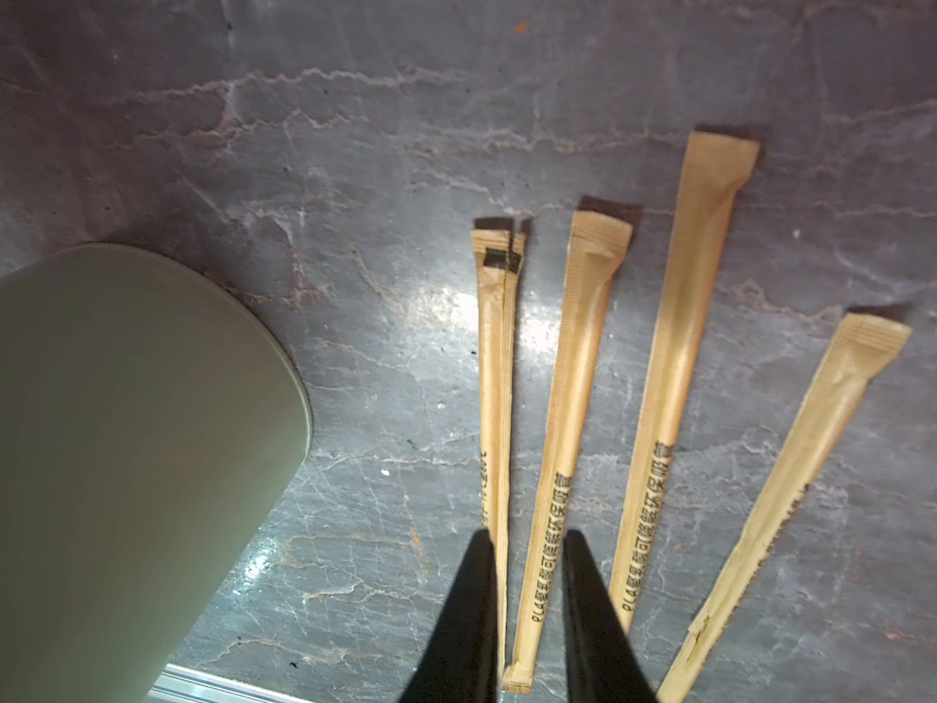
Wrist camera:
Input: Please find the distance between the mint-green cup at (x=113, y=411) and the gripper's fingertips. Give it in cm. Digits only.
Output: 10.5
